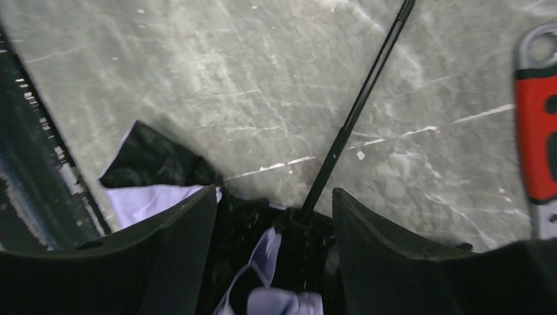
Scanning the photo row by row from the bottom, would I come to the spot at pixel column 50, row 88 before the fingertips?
No
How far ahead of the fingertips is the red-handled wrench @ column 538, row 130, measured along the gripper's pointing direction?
66 millimeters
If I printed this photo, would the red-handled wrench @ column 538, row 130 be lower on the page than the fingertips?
No
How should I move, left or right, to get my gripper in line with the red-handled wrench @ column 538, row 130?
Right
